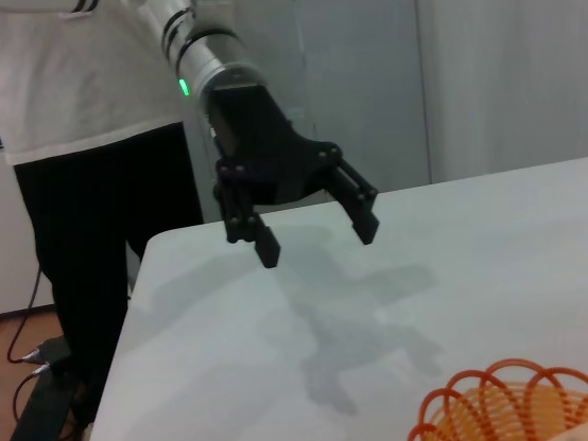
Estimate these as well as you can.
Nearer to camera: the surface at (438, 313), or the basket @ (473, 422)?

The basket @ (473, 422)

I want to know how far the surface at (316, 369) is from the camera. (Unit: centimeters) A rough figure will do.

Around 38 centimeters

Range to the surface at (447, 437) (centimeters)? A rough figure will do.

Around 29 centimeters

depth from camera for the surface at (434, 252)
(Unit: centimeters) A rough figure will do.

Around 50 centimeters

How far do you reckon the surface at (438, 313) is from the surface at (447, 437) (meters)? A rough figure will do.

Around 0.15 meters

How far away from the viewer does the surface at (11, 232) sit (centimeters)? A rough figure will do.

Around 149 centimeters

